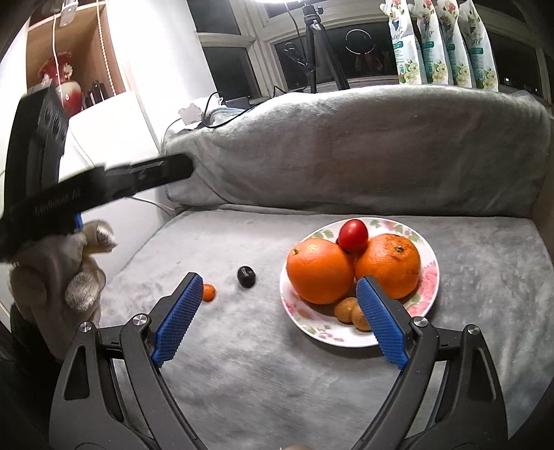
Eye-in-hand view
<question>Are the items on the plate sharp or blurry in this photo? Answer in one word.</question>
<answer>Sharp</answer>
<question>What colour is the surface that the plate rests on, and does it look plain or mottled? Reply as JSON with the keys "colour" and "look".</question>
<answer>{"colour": "grey", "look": "mottled"}</answer>
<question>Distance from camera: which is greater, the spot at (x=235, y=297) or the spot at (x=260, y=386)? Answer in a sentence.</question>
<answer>Of the spot at (x=235, y=297) and the spot at (x=260, y=386), the more distant from the viewpoint is the spot at (x=235, y=297).</answer>
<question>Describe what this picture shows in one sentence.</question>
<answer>A gripper with black jaws and blue pads reaches over a grey surface toward a plate of round orange, red and brown items, with a small dark item and a small orange one lying beside it, another robot arm at the left and windows behind.</answer>
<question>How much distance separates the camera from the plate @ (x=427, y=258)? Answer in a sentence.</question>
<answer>The plate @ (x=427, y=258) is at a depth of 19.2 centimetres.</answer>
